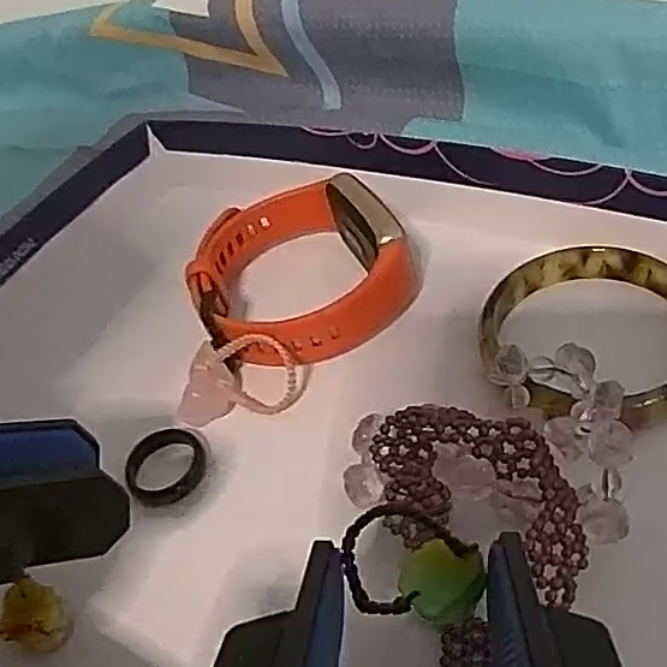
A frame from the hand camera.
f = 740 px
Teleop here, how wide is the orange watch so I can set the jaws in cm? About 6.0 centimetres across.
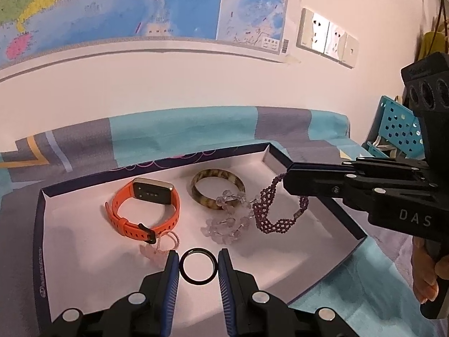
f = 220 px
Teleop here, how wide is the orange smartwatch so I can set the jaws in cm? About 6.8 centimetres across.
